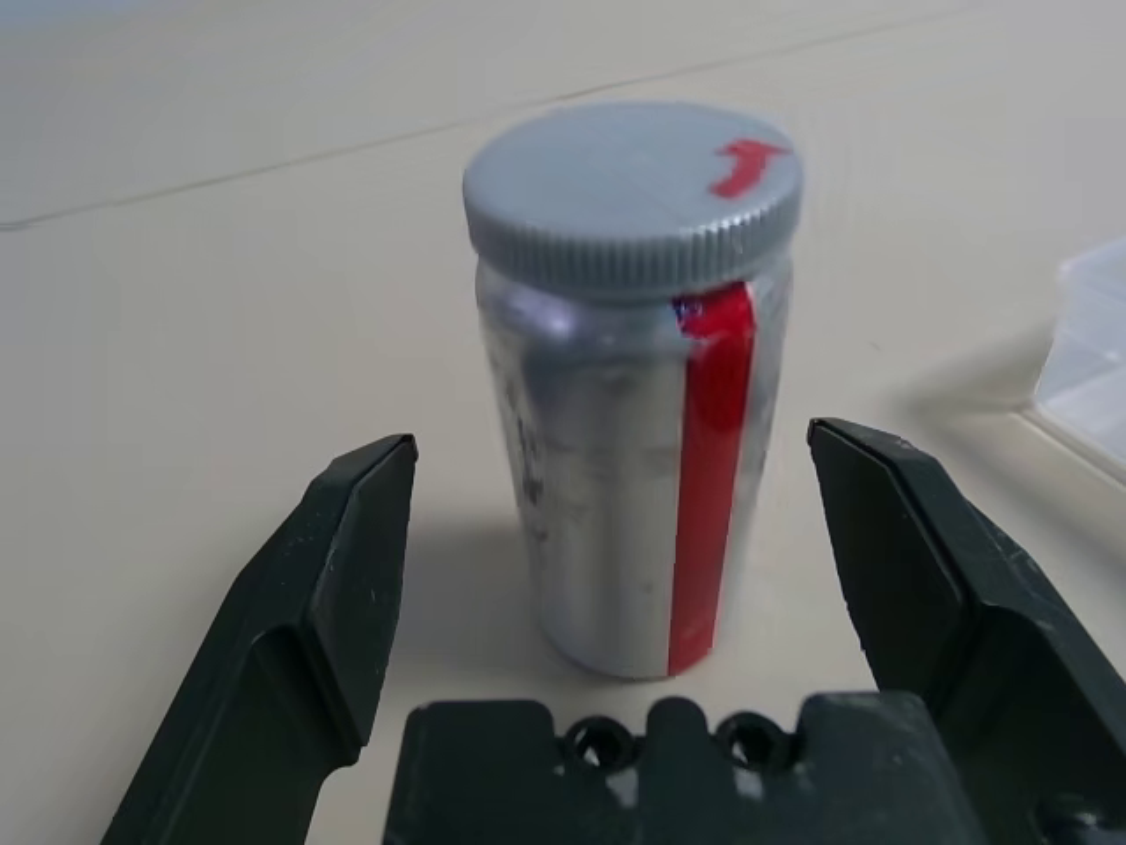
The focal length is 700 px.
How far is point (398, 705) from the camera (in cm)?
16.0
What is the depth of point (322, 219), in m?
0.337
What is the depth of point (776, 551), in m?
0.187
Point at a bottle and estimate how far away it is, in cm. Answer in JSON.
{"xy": [632, 405], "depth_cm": 10.3}
